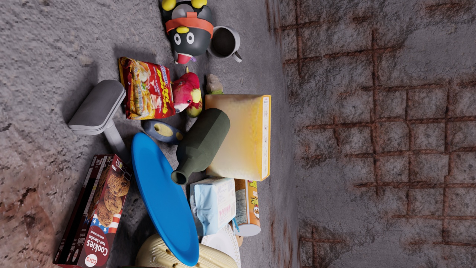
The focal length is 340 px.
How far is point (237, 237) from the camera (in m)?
1.01
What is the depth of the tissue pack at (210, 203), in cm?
79.0
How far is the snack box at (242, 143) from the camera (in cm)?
79.9
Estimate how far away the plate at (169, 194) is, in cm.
54.3
